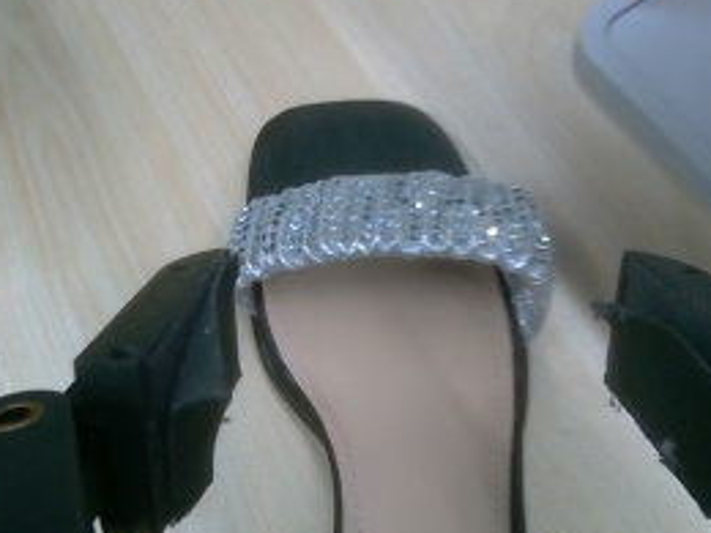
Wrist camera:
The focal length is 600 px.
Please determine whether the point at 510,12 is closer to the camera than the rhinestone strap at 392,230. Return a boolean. False
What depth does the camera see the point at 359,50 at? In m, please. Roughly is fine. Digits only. 0.24
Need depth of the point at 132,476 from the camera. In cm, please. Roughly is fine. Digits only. 7
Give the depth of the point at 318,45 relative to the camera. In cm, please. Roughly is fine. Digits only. 24
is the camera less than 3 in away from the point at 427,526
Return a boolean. False
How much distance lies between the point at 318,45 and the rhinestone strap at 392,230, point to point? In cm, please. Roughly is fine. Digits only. 12
